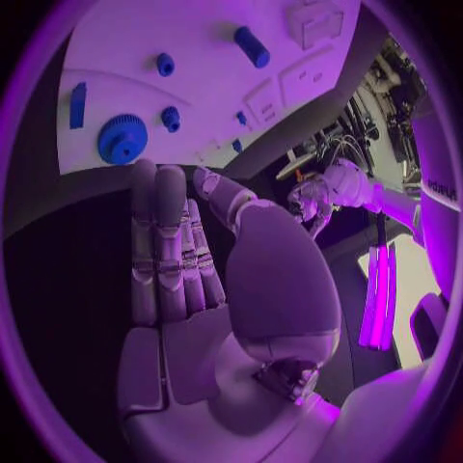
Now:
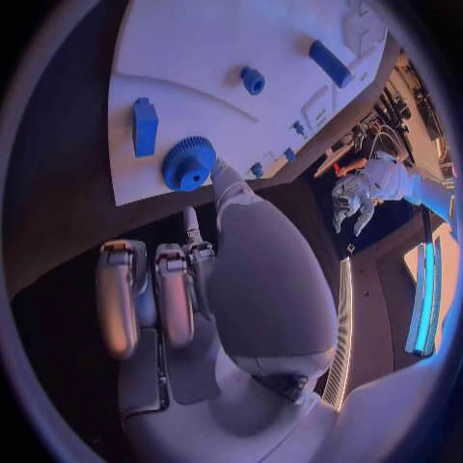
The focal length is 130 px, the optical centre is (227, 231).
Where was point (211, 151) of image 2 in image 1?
[142, 129]
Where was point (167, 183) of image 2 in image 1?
[102, 156]
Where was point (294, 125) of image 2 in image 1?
[237, 116]
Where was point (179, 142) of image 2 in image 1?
[111, 119]
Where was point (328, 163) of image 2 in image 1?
[290, 168]
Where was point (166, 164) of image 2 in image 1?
[101, 139]
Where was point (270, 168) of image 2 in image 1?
[218, 157]
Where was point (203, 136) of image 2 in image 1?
[133, 115]
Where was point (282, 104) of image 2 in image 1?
[216, 90]
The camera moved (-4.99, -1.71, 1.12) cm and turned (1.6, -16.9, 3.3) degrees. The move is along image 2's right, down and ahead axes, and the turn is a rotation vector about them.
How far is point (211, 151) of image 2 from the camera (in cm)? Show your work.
In image 1: (142, 129)
Lens distortion: too large to triangulate
Depth ≈ 12.4 cm
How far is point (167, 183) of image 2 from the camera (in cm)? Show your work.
In image 1: (102, 156)
Lens distortion: too large to triangulate
Depth ≈ 12.6 cm
